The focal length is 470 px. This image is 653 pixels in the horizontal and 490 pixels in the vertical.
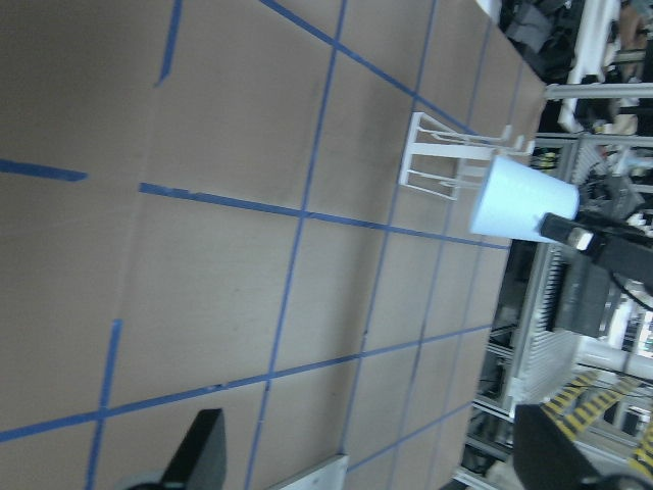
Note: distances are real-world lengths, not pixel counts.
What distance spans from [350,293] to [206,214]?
33.8 centimetres

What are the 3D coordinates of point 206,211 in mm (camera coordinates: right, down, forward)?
(-142, -40, 546)

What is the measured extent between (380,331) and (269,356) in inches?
11.68

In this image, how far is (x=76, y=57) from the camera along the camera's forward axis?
410mm

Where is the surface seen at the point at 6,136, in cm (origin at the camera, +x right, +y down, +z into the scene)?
(-26.1, -8.9, 38.0)

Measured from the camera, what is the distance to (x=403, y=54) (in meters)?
0.80

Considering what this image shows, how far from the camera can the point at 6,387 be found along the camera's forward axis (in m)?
0.41

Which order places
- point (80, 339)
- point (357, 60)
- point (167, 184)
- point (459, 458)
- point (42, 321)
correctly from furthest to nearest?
point (459, 458) → point (357, 60) → point (167, 184) → point (80, 339) → point (42, 321)

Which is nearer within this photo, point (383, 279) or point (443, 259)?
point (383, 279)

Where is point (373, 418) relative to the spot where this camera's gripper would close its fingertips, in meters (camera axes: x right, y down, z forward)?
(0.078, 0.290, 0.801)

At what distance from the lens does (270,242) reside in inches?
25.09

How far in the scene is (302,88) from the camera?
628 mm

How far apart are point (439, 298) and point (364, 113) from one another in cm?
52.8

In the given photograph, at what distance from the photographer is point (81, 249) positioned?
444 mm

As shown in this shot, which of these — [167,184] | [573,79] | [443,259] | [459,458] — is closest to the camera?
[167,184]

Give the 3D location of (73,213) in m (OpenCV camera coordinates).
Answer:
(-0.233, -0.030, 0.432)

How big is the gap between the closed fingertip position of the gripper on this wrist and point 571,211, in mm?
372

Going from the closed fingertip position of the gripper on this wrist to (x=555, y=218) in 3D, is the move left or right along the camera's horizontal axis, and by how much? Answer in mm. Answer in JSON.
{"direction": "right", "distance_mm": 199}

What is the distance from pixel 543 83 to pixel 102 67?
129.2cm

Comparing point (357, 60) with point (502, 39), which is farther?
point (502, 39)

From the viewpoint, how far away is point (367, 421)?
3.096ft

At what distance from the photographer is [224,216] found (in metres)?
0.57

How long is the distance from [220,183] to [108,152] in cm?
13.5

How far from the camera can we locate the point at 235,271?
598mm

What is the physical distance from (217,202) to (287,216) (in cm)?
12.1

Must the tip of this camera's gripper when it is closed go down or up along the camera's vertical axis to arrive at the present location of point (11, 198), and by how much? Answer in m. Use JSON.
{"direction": "up", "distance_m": 0.098}

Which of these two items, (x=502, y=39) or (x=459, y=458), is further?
(x=459, y=458)
